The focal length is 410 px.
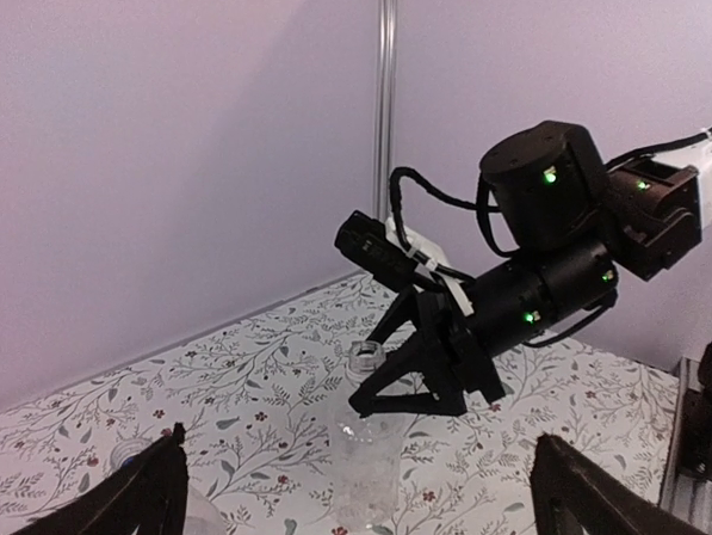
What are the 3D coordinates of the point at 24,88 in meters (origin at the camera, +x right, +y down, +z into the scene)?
(-0.437, -0.230, 0.374)

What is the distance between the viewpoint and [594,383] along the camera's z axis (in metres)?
0.546

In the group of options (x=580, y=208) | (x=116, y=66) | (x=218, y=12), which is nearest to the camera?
(x=580, y=208)

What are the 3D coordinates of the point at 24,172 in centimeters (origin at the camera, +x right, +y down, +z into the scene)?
(-44.5, -12.4, 41.0)

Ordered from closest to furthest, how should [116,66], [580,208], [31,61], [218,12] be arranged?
[580,208], [31,61], [116,66], [218,12]

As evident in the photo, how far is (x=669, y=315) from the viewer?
59.3cm

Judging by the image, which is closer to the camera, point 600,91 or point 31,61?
point 31,61

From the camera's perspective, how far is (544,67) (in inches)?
24.67

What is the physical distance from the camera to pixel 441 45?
0.755 meters

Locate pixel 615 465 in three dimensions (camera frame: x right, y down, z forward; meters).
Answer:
(0.321, 0.247, 0.393)

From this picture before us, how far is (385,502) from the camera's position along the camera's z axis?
34.7cm

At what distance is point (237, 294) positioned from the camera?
74.3 cm

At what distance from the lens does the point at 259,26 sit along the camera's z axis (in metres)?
0.607

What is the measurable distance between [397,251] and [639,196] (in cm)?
17.2

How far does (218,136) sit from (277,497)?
0.539 metres

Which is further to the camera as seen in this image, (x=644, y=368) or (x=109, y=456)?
(x=644, y=368)

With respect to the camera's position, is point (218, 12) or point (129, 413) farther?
point (218, 12)

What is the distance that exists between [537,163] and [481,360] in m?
0.118

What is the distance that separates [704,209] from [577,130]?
13.1 centimetres

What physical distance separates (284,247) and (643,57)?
0.756 m

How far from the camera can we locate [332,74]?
76.1 cm

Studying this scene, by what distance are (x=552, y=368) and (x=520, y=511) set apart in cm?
29.5

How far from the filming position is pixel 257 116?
0.667 metres
